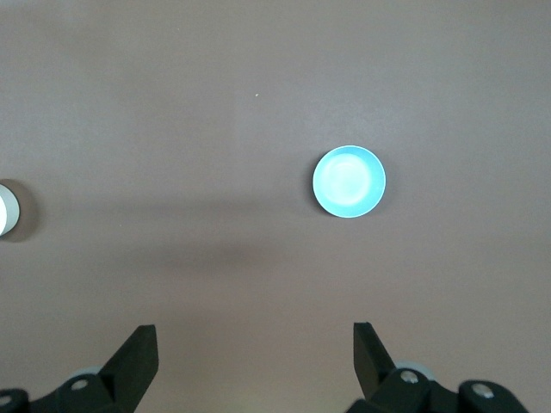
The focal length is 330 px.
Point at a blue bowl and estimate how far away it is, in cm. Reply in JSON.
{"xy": [348, 181], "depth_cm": 58.7}
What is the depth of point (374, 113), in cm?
57.4
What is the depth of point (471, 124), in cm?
57.2
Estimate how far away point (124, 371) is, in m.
0.118
